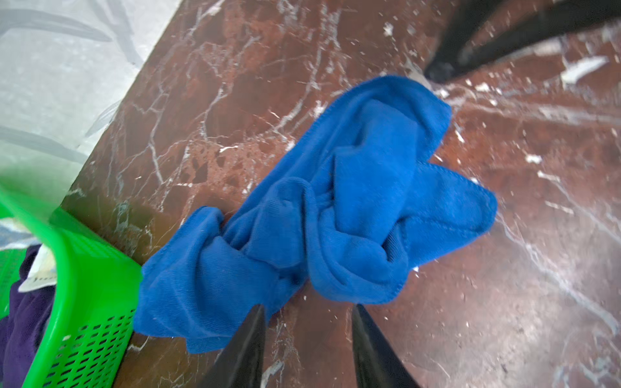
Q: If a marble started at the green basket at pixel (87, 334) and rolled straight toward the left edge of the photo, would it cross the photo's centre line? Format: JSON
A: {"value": "no"}
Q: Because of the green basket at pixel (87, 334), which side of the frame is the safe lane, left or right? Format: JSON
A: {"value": "right"}
